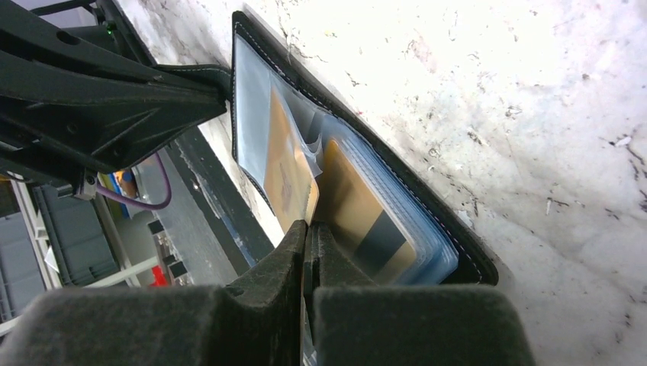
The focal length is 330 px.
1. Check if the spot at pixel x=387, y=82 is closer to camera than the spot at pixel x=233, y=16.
Yes
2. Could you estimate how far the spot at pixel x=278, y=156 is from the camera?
0.160 m
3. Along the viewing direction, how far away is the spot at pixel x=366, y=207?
0.120 m
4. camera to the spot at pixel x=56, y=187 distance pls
0.189 m
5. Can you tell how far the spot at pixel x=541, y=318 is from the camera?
0.095 m
